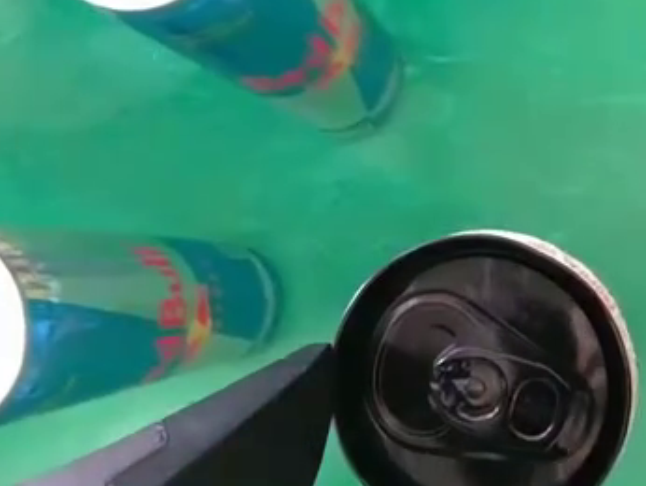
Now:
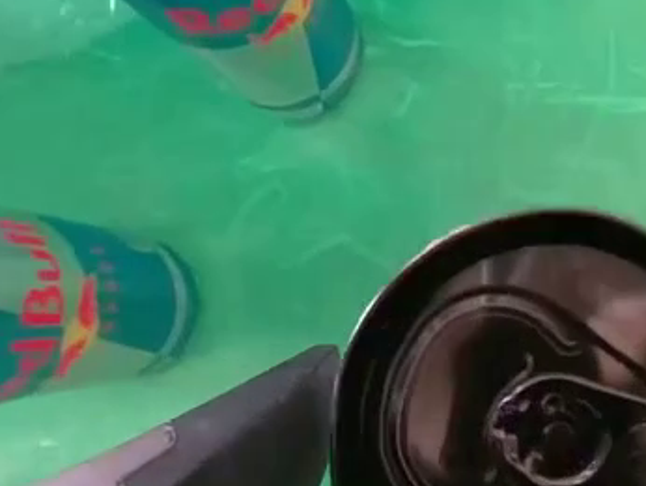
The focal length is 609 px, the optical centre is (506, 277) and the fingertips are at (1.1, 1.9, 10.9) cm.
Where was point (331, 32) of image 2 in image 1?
[373, 64]
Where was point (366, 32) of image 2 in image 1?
[404, 53]
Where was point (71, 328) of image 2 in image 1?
[193, 326]
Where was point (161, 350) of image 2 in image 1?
[257, 337]
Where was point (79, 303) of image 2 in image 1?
[197, 307]
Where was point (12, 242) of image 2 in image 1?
[145, 264]
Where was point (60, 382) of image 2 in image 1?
[188, 366]
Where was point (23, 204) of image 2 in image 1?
[145, 225]
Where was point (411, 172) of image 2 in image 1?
[450, 175]
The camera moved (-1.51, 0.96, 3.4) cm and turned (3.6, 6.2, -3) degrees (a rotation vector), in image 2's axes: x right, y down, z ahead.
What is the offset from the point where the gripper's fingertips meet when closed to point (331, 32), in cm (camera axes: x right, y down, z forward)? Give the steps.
Same point in image 1: (373, 64)
Lens distortion: small
Without the rotation = (373, 64) rotated by (-3.6, -6.2, 3) degrees = (316, 92)
Parallax in y = 92 - 32 = 60 px
Pixels from centre = 92 - 277 = -185 px
Depth = (focal length * move down - pixels from centre * move ahead) / parallax = (609 * 0.96 - (-185) * 3.4) / 60 = (584.64 - (-629)) / 60 = 1213.64 / 60 = 20.2 cm
Right of the camera = (x - centre x) * depth / focal length = (331 - 506) * 20.2 / 609 = -5.8 cm
Down from the camera = (y - centre y) * depth / focal length = (32 - 277) * 20.2 / 609 = -8.1 cm
Offset = (right, down, depth) - fingertips = (-5.8, -8.1, 20.2) - (1.1, 1.9, 10.9) = (-6.9, -10.0, 9.3) cm
Would the fingertips close on that exact spot? no
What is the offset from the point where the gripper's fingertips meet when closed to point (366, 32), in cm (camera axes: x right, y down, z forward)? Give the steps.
Same point in image 1: (404, 53)
Lens distortion: small
Without the rotation = (404, 53) rotated by (-3.6, -6.2, 3) degrees = (349, 84)
Parallax in y = 84 - 32 = 52 px
Pixels from centre = 84 - 277 = -193 px
Depth = (focal length * move down - pixels from centre * move ahead) / parallax = (609 * 0.96 - (-193) * 3.4) / 52 = (584.64 - (-656.2)) / 52 = 1240.84 / 52 = 23.9 cm
Right of the camera = (x - centre x) * depth / focal length = (366 - 506) * 23.9 / 609 = -5.5 cm
Down from the camera = (y - centre y) * depth / focal length = (32 - 277) * 23.9 / 609 = -9.6 cm
Offset = (right, down, depth) - fingertips = (-5.5, -9.6, 23.9) - (1.1, 1.9, 10.9) = (-6.6, -11.5, 13.0) cm
Would the fingertips close on that exact spot? no
